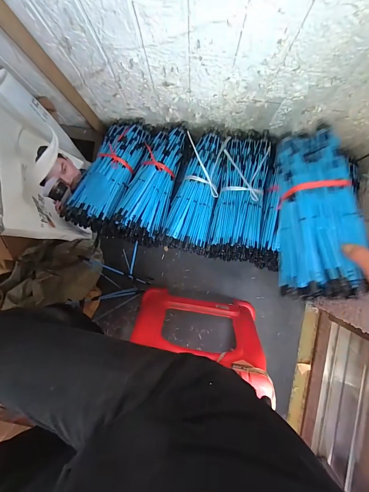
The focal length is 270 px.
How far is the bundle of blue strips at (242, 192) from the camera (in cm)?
66.7
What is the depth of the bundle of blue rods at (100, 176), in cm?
71.2
